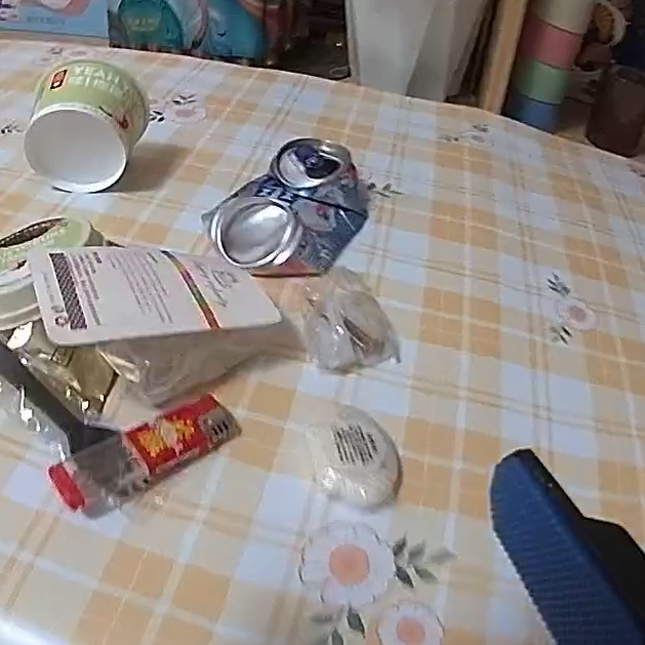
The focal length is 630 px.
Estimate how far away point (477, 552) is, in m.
0.240
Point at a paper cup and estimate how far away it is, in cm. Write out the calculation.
Pixel: (84, 129)
Edge pixels: (67, 190), (106, 62)
Size in the image = sqrt((106 - 67)^2 + (190 - 62)^2) = 134 px
Physical size: about 9.1 cm
Depth = focal length * physical size / size in the image = 630 * 9.1 / 134 = 42.8 cm
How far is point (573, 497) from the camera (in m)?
0.260
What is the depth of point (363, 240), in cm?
40.4
